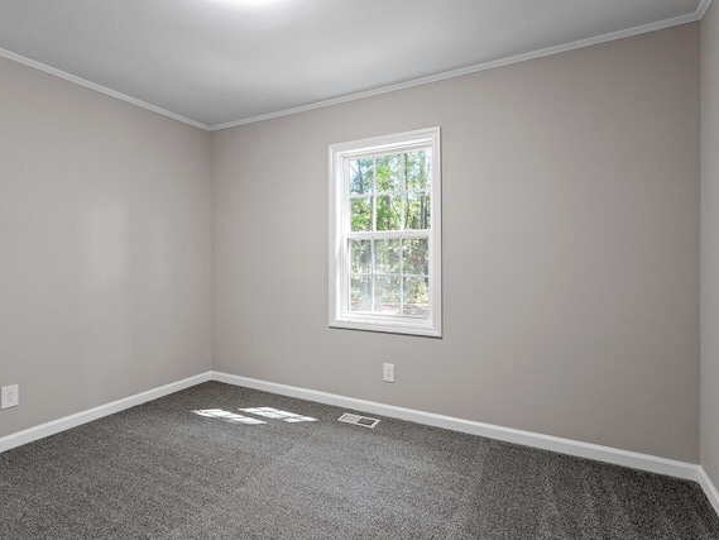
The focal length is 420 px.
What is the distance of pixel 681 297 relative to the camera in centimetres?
232

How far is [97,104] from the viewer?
3103 millimetres

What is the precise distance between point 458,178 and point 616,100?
1.00 m

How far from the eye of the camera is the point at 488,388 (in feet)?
9.37

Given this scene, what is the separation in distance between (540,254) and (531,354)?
645 mm

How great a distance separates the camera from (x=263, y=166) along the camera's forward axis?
3.77 meters

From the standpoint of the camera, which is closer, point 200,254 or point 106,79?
point 106,79

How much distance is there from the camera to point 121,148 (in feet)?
10.8

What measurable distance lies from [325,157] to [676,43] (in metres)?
2.34

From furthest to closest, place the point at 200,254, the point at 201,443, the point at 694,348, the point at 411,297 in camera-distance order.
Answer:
the point at 200,254 > the point at 411,297 > the point at 201,443 > the point at 694,348

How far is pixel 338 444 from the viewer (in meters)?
2.72

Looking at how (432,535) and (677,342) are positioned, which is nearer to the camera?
(432,535)

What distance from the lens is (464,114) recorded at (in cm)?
290

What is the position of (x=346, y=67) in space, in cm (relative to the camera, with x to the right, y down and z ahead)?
(-9, -138, 284)

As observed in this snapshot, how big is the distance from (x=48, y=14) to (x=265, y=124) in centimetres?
177

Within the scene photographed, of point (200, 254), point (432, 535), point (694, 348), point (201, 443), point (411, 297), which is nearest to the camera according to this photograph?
point (432, 535)

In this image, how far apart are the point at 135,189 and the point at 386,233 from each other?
2.08 meters

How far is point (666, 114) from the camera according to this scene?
7.68 ft

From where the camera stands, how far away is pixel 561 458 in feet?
8.35

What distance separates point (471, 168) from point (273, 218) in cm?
177

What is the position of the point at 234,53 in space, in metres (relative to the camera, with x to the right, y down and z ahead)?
(-0.80, -1.38, 2.64)

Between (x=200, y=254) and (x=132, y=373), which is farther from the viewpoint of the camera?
(x=200, y=254)

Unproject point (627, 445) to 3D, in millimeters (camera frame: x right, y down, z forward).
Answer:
(1556, 1021, 2458)
